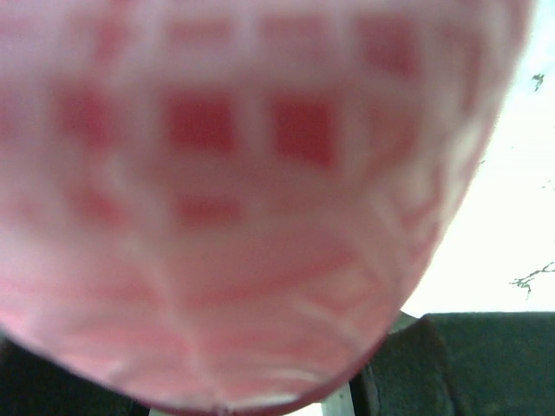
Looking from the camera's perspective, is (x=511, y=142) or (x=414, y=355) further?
(x=511, y=142)

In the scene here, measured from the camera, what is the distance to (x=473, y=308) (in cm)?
13.3

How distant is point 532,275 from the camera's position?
108 mm

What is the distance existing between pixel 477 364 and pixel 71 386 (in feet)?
0.135

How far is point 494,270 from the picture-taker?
0.373ft

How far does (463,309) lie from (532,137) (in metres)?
0.083

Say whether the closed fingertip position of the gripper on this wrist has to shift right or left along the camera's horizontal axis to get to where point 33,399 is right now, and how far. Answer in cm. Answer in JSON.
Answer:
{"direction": "left", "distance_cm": 1.6}

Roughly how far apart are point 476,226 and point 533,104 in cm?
4.2

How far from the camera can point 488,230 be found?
10.3cm

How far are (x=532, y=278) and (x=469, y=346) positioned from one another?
101mm

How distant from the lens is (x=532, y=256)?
103 millimetres

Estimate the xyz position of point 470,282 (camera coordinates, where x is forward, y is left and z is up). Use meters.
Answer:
(0.123, -0.069, -0.026)

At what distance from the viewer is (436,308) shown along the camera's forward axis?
14.3cm

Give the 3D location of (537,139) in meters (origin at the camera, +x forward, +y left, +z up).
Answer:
(0.078, -0.060, 0.016)

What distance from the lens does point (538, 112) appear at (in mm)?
74

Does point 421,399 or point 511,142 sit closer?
point 421,399

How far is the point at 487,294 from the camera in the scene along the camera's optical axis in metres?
0.124

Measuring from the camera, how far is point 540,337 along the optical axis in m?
0.032

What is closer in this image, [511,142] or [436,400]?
[436,400]

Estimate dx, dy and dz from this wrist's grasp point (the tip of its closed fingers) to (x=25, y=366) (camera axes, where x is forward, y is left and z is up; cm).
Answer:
(-11.8, 1.7, 0.5)

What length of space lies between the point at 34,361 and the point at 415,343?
0.036m

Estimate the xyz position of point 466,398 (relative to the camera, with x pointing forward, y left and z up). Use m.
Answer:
(0.029, -0.016, -0.016)

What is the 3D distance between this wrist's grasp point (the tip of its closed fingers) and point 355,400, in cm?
9.9

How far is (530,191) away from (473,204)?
0.047ft
